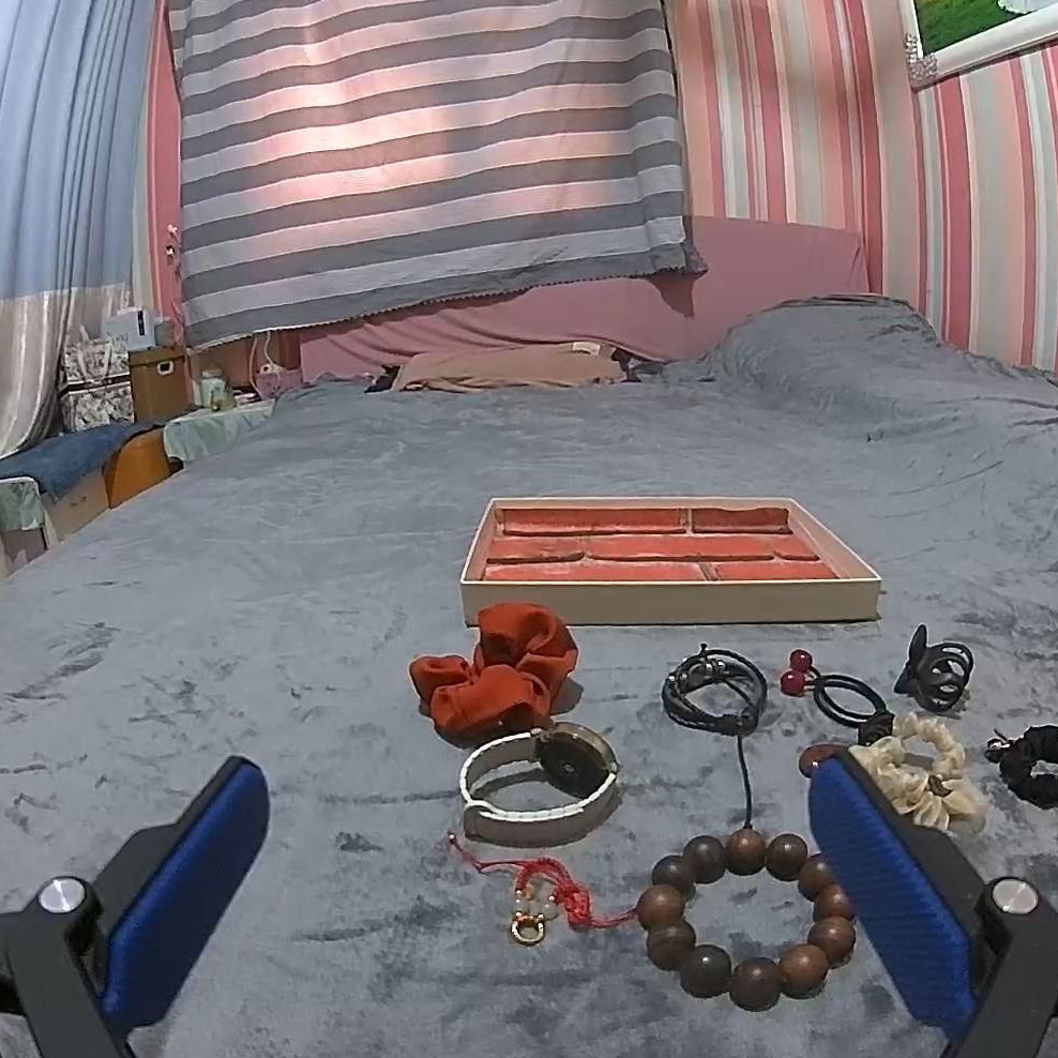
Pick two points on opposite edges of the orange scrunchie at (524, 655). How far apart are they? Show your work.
Actual span ≈ 9.4 cm
Edge pixels: (435, 723), (565, 626)
Span in pixels = √((565 - 435)² + (723 - 626)²) = 162 px
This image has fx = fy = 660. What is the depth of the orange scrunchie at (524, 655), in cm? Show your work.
Depth = focal length × actual span / span in pixels = 660 × 9.4 / 162 = 38.3 cm
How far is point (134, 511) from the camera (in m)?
0.845
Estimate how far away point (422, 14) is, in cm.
161.3
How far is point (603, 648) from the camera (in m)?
0.458
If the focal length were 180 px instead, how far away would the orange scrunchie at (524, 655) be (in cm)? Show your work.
Depth = focal length × actual span / span in pixels = 180 × 9.4 / 162 = 10.4 cm
